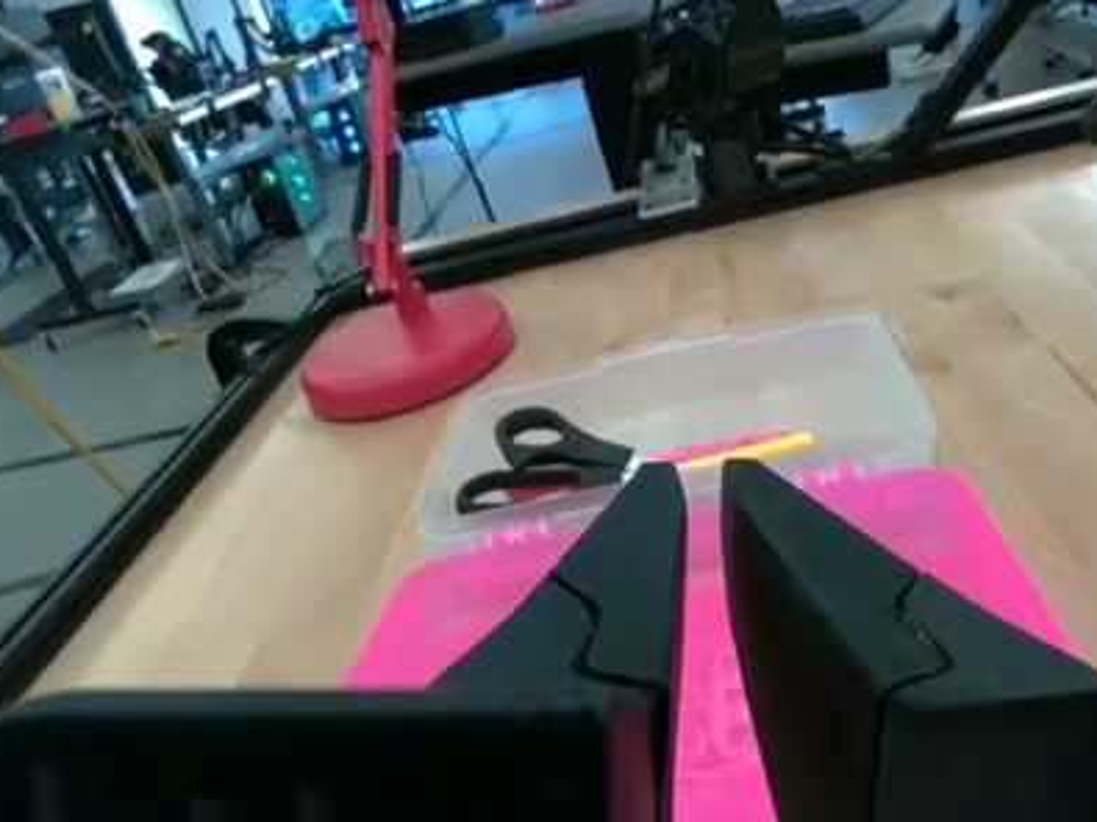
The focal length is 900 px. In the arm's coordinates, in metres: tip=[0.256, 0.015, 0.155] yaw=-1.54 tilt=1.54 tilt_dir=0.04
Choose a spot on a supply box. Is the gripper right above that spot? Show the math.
Supply box: pixel (826, 379)
Spot straight below the gripper: below the picture
Offset right in the picture ≈ 0.060 m
Offset up in the picture ≈ 0.317 m
Picture right, in the arm's axes = (cos(yaw), sin(yaw)) = (cos(-1.54), sin(-1.54)) = (0.031, -1.000)
Picture up, in the arm's axes = (-sin(yaw), cos(yaw)) = (1.000, 0.031)
Move = offset right × picture right + offset up × picture up = 0.060 × (0.031, -1.000) + 0.317 × (1.000, 0.031) = (0.319, -0.050) m
Target = tip + move = (0.256, 0.015) + (0.319, -0.050) = (0.575, -0.035) m
Distance to move = √(0.319² + (-0.050)²) = 0.323 m
Lined up (within 0.02 m)? 0.323 ≥ 0.02, so no
